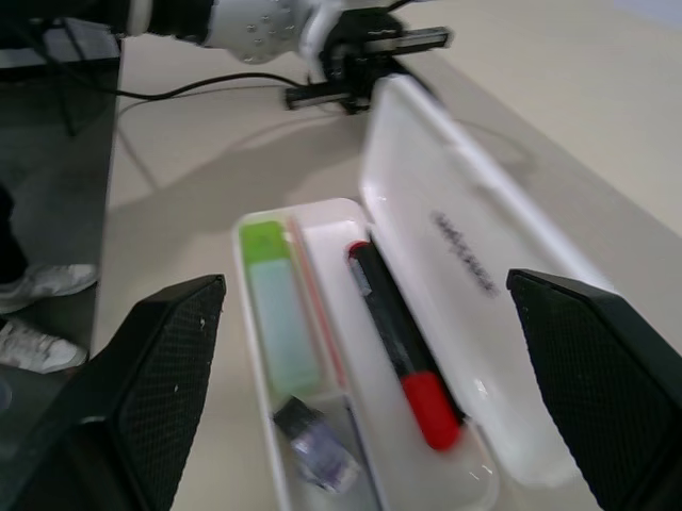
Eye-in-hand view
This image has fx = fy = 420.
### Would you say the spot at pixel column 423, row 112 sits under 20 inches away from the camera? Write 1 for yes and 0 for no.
1

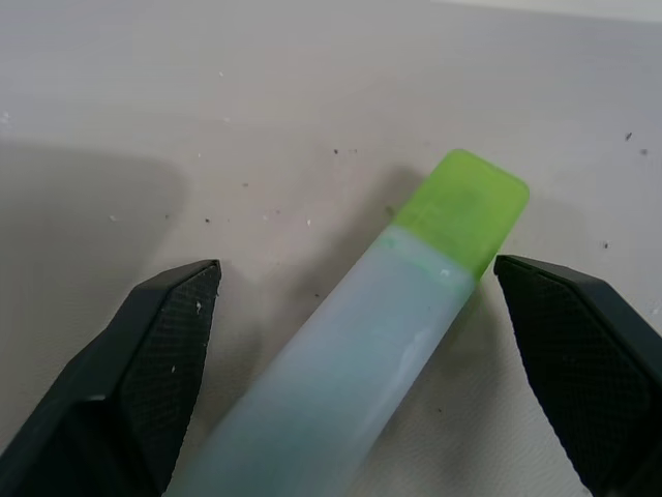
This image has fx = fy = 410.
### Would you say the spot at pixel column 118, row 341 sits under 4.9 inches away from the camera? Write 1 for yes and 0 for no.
1

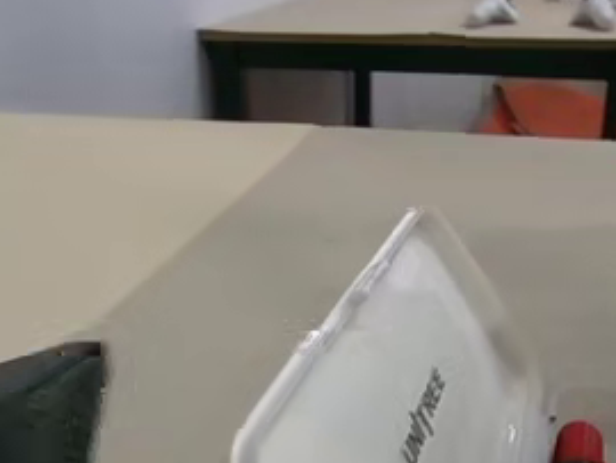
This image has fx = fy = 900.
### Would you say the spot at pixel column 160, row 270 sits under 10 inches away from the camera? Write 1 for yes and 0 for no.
0

